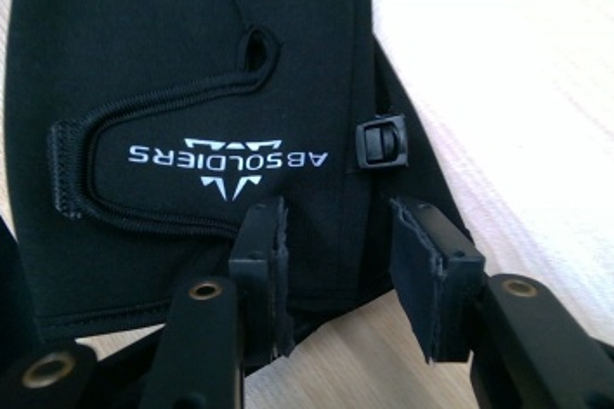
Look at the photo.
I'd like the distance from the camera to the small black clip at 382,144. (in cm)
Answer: Measured from the camera, the small black clip at 382,144 is 9.5 centimetres away.
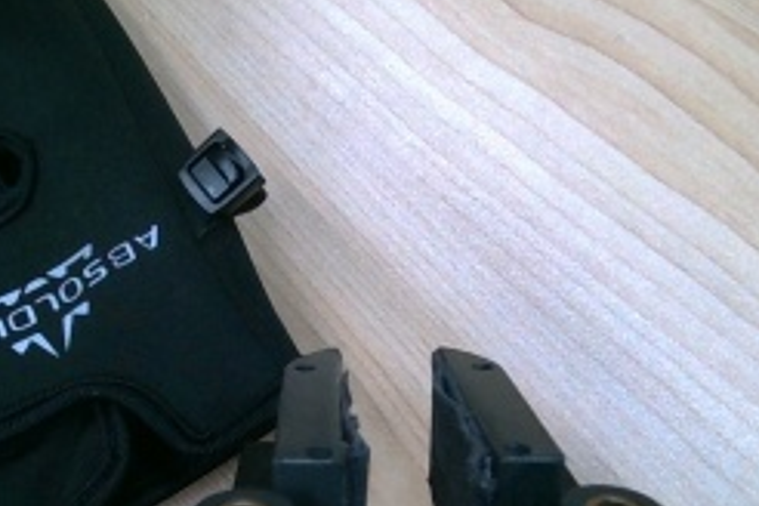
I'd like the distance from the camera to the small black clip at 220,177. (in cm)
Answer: Measured from the camera, the small black clip at 220,177 is 12.5 centimetres away.
